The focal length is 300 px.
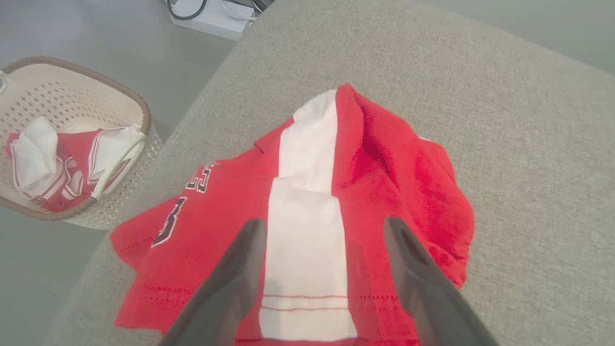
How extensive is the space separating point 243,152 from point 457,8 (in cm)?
55.1

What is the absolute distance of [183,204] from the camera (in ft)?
0.538

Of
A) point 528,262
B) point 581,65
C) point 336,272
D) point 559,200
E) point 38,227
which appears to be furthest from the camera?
point 38,227

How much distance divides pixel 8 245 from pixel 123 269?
0.565 m

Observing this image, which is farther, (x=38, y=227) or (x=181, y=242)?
(x=38, y=227)

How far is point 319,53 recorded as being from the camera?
0.904 ft

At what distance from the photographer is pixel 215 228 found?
14.8 cm

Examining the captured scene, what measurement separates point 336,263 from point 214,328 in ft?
0.243

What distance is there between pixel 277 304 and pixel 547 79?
11.78 inches

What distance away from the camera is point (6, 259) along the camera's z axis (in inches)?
21.33

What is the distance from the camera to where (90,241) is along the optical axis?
1.797 feet

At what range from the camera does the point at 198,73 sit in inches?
28.67

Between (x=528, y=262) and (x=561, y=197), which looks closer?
(x=528, y=262)

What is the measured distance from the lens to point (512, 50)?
0.279 m

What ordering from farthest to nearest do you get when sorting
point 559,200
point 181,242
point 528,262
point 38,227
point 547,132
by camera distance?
1. point 38,227
2. point 547,132
3. point 559,200
4. point 528,262
5. point 181,242

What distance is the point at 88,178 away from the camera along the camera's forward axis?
52.7 cm

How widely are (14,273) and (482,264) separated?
2.412 ft

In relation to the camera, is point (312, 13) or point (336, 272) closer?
point (336, 272)

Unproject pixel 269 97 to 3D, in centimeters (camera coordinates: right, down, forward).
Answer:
(-3.0, -6.0, 25.2)

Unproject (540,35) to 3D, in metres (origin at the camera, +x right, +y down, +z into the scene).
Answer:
(0.422, -0.252, 0.529)

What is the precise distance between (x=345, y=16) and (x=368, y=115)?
0.553 feet

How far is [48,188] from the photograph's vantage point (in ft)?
1.702

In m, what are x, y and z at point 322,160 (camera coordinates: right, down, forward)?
(0.008, -0.007, 0.174)
